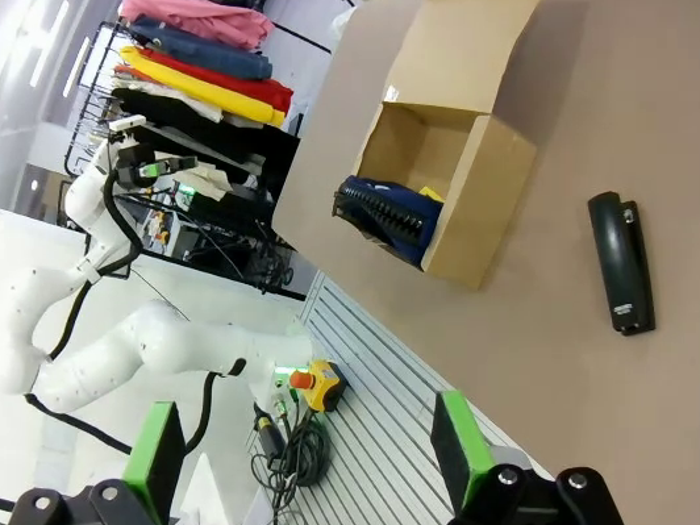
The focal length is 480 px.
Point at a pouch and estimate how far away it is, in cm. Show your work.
Position in the image: (388, 213)
Edge pixels: (373, 239), (404, 188)
Size in the image = √((404 - 373)² + (239 - 188)²) = 60 px
Physical size ≈ 7.1 cm
Distance from the camera = focal length · physical size / size in the image = 480 · 7.1 / 60 = 56.8 cm
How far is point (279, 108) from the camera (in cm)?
204.3
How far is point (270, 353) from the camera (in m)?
1.035
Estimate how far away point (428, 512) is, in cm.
64.6
